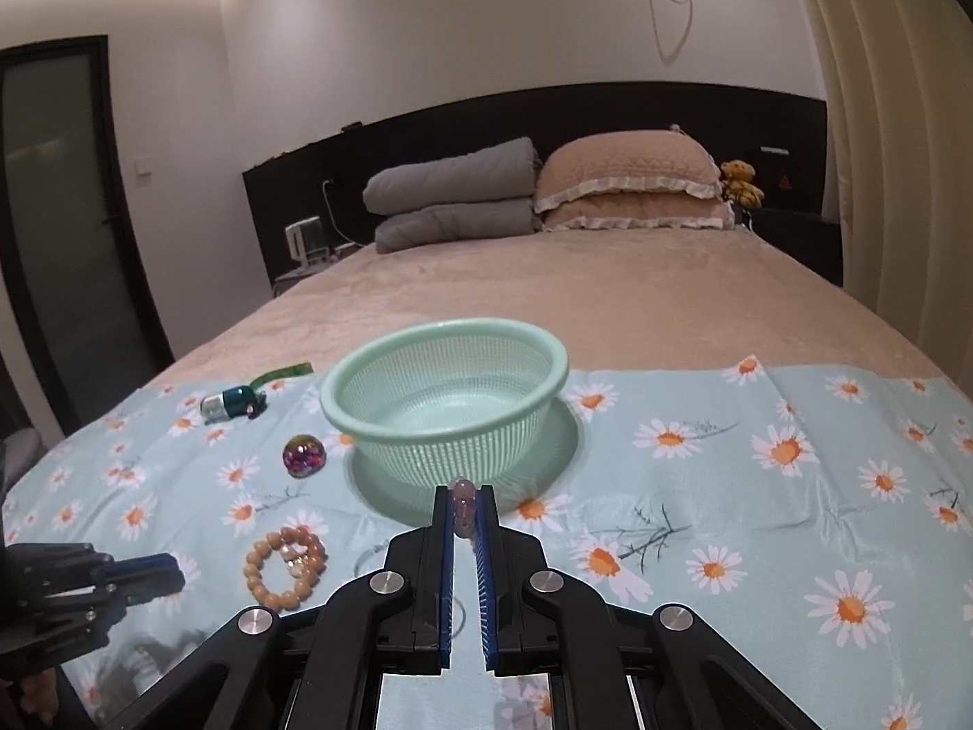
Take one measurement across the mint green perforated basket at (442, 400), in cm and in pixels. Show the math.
Real size ≈ 17.4 cm
Opposite edges: (322, 408), (552, 398)
Size in pixels = √((552 - 322)² + (408 - 398)²) = 230 px
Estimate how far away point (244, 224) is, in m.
2.107
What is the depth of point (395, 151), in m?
1.725
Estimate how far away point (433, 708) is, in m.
0.176
